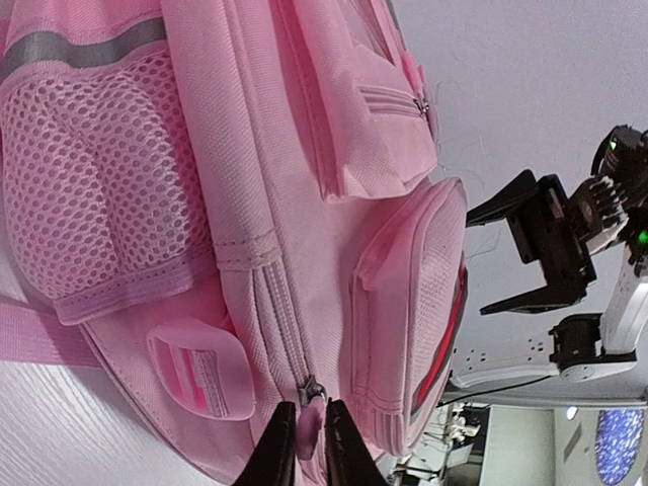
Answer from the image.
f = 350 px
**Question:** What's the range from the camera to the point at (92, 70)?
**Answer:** 7.2 cm.

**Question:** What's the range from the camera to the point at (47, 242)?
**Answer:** 7.7 cm.

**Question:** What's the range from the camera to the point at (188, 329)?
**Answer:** 9.0 cm.

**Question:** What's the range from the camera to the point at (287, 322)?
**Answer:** 9.7 cm.

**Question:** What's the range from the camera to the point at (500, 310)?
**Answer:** 24.3 cm.

